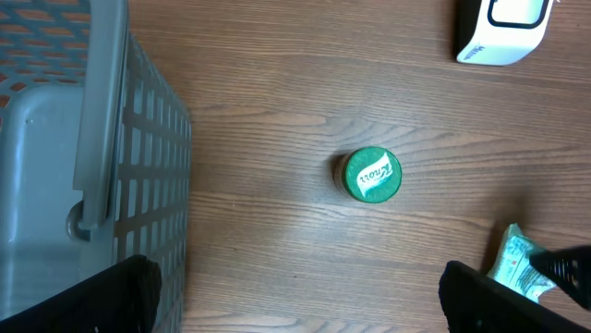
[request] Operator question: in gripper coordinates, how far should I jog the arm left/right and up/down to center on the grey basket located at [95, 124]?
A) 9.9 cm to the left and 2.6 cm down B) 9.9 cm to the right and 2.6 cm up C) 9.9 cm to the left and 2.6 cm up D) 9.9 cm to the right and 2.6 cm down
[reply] C
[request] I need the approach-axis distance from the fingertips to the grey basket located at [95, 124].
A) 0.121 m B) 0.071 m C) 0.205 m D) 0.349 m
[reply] B
